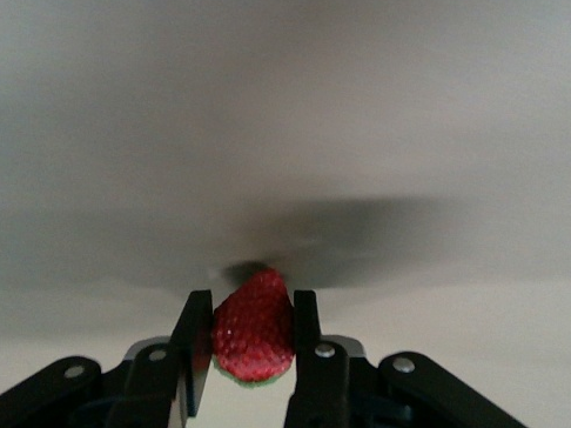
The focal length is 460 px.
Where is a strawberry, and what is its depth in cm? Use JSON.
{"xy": [253, 326], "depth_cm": 14.4}
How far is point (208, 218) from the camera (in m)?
0.148
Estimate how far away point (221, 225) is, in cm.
15.0
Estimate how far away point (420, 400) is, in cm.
9.6
